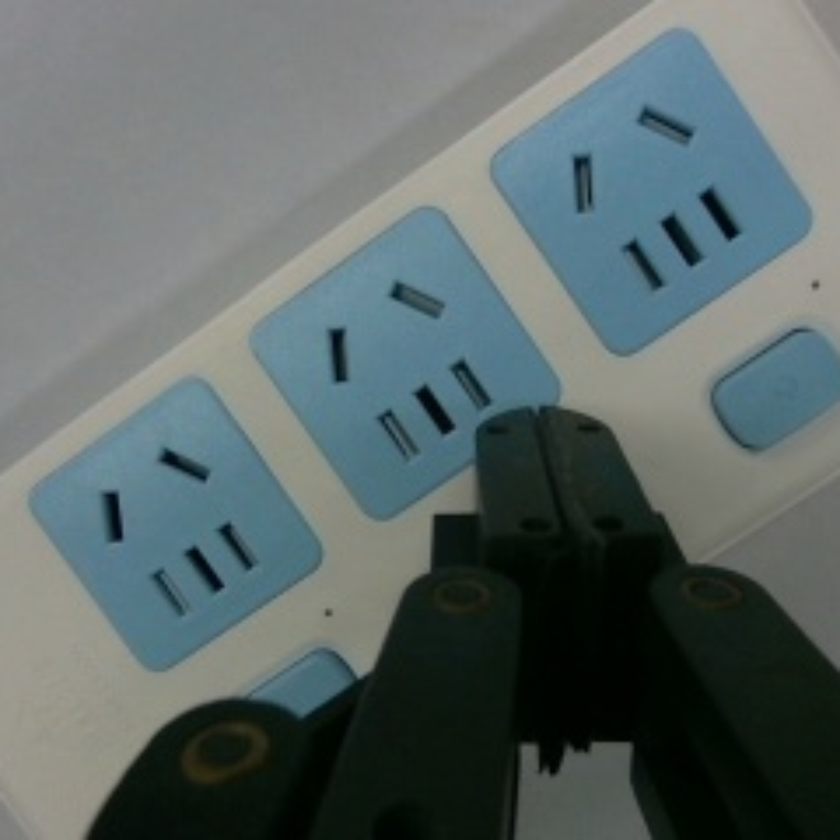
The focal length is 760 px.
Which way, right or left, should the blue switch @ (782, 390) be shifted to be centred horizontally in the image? left
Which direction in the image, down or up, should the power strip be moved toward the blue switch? down
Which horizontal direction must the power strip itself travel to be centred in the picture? left
